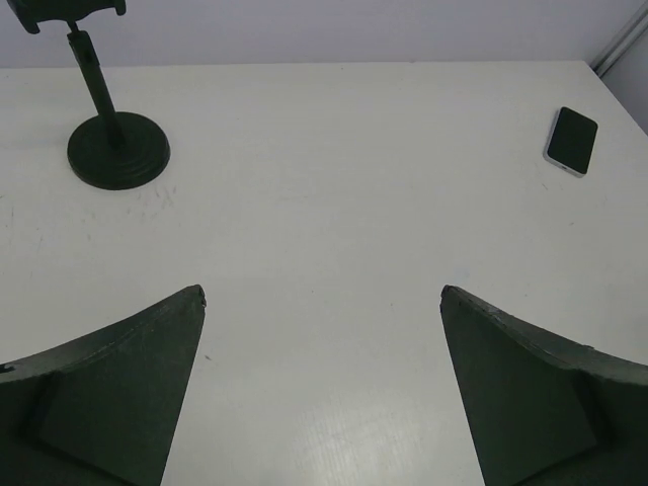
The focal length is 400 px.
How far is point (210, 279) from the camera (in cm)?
42.4
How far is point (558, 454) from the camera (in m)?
0.075
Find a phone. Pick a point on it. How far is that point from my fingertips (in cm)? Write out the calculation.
Where the fingertips would meet: at (322, 295), depth ≈ 14.9 cm
Phone: at (572, 137), depth ≈ 65.8 cm
Ahead = object depth - fingertip depth = 65.8 - 14.9 = 50.9 cm
Right of the fingertips ≈ 41.3 cm
Down from the fingertips ≈ -20.5 cm
Straight-line distance = sqrt(ahead^2 + right^2 + down^2) = sqrt(50.9^2 + 41.3^2 + (-20.5)^2) = 68.7 cm
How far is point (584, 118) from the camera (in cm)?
68.6
